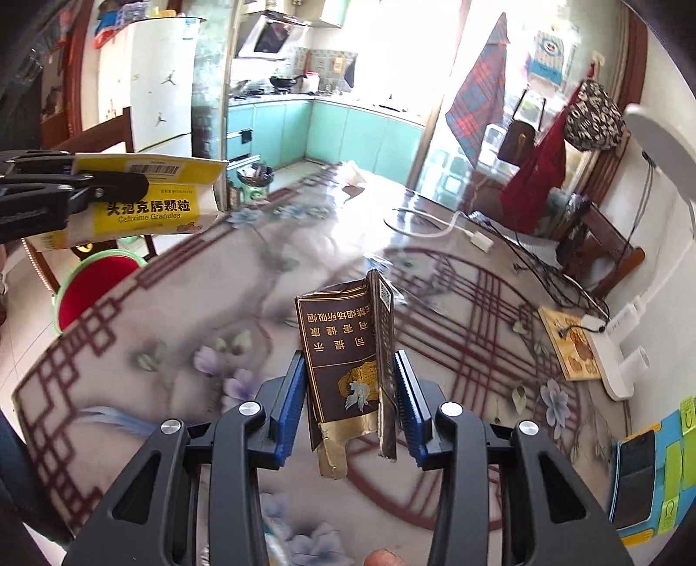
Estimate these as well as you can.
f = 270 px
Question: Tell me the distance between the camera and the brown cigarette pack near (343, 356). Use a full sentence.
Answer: The brown cigarette pack near (343, 356) appears at a camera distance of 11.3 centimetres.

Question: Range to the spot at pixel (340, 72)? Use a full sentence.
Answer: From where the picture was taken, the spot at pixel (340, 72) is about 234.0 centimetres away.

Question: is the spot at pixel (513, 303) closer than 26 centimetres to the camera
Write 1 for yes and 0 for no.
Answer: 0

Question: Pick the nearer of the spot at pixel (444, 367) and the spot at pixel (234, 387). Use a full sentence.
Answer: Of the spot at pixel (444, 367) and the spot at pixel (234, 387), the camera is closer to the spot at pixel (234, 387).

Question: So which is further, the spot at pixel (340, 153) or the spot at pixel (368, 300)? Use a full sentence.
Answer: Between the spot at pixel (340, 153) and the spot at pixel (368, 300), the object deeper in the scene is the spot at pixel (340, 153).

